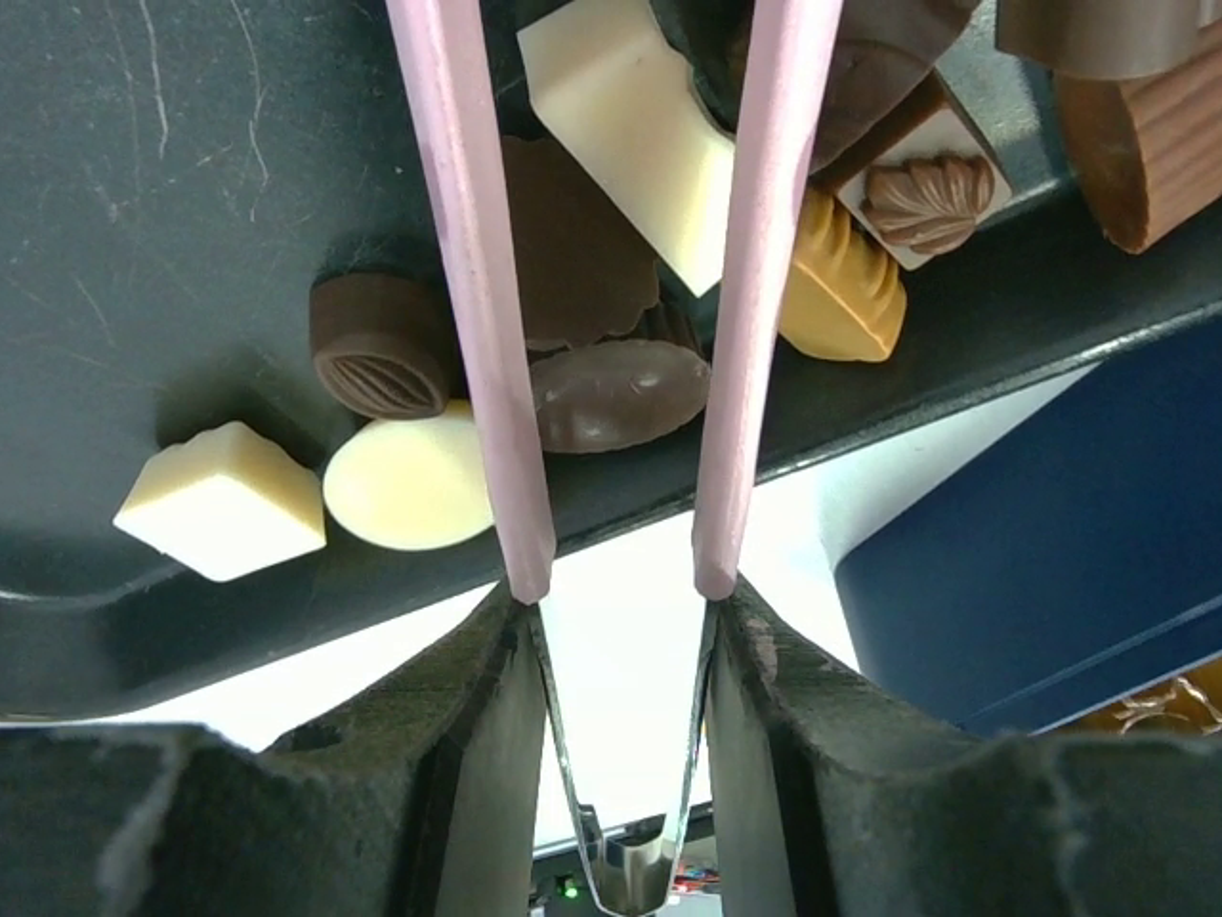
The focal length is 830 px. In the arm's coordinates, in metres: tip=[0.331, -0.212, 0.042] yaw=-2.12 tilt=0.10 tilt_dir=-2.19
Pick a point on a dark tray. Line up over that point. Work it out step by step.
Dark tray: at (107, 167)
Where the gripper would land: (621, 532)
Error right in the picture: about -0.067 m
Error up in the picture: about 0.067 m
Picture right, in the arm's axes = (cos(yaw), sin(yaw)) = (cos(-2.12), sin(-2.12)) = (-0.522, -0.853)
Picture up, in the arm's axes = (-sin(yaw), cos(yaw)) = (0.853, -0.522)
Move = error right * picture right + error up * picture up = -0.067 * (-0.522, -0.853) + 0.067 * (0.853, -0.522) = (0.092, 0.022) m
Target = tip + move = (0.331, -0.212) + (0.092, 0.022) = (0.423, -0.190) m
Length of the move = sqrt(0.092^2 + 0.022^2) = 0.095 m
Lined up already (within 0.02 m)? 0.095 >= 0.02, so no
